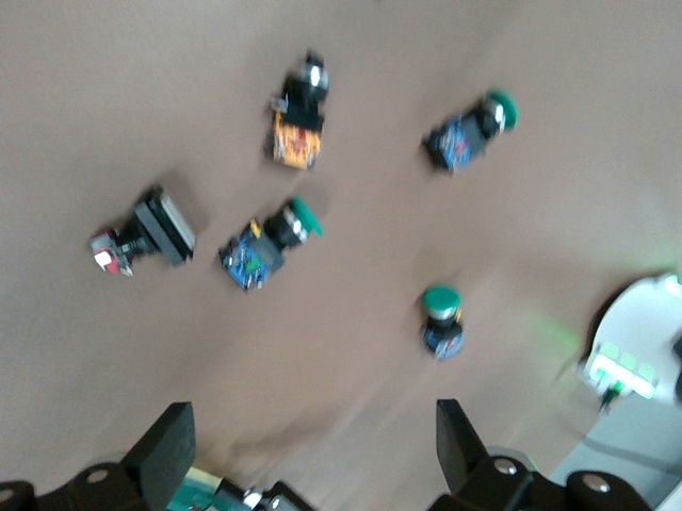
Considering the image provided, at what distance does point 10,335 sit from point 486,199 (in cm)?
42.1

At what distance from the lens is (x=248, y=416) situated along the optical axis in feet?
1.32

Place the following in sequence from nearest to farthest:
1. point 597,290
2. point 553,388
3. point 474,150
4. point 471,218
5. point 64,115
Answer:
1. point 64,115
2. point 474,150
3. point 471,218
4. point 597,290
5. point 553,388

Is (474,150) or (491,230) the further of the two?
(491,230)

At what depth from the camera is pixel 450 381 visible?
1.677ft

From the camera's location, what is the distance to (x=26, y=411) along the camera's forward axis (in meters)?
0.31

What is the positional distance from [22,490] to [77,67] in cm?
24.4

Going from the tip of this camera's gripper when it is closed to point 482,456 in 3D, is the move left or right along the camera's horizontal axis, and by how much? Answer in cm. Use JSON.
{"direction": "right", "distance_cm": 4.9}

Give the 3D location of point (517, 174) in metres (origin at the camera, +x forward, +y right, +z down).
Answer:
(0.427, 0.181, -0.087)

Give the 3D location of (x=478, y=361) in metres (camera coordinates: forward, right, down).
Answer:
(0.519, 0.171, 0.132)

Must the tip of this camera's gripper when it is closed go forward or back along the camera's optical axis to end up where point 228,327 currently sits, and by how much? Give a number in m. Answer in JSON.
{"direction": "forward", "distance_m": 0.194}

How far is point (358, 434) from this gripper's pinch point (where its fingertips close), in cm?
35.0

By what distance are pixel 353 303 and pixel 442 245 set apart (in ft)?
0.36

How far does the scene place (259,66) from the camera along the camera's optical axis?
0.947ft

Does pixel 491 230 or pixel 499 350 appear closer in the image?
pixel 491 230

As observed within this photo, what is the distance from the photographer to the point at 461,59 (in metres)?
0.35

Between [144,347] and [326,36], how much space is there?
0.28m

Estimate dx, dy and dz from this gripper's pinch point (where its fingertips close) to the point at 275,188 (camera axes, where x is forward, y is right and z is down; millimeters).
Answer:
(164, -43, -114)

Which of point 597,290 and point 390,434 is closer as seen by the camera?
point 390,434

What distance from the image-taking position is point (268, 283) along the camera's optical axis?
1.171 ft

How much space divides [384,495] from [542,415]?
0.923ft

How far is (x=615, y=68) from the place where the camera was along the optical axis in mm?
426

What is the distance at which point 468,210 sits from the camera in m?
0.42

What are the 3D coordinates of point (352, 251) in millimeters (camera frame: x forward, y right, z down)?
(379, 8, -5)

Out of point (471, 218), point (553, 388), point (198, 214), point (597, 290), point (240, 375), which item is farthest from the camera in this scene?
point (553, 388)

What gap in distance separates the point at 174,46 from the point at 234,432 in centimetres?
33.9

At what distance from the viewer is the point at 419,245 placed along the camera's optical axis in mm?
409
